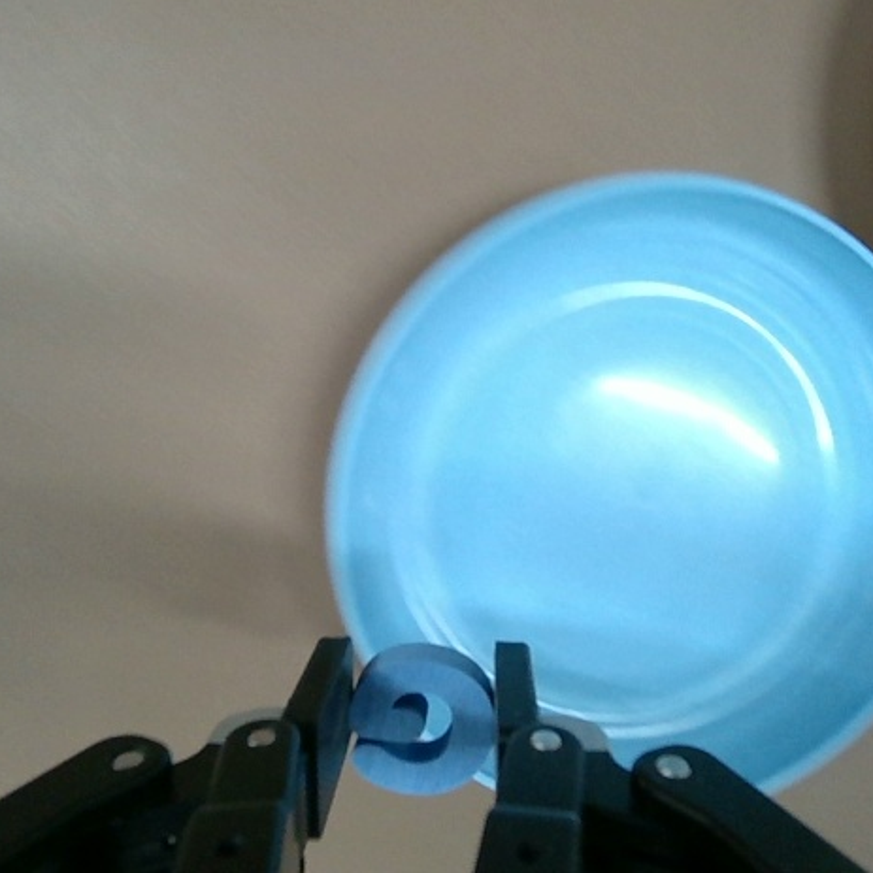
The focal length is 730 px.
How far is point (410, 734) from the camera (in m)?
0.14
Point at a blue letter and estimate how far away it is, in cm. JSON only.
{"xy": [419, 726], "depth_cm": 14.2}
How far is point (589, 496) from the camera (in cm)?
23.7
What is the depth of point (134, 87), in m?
0.21
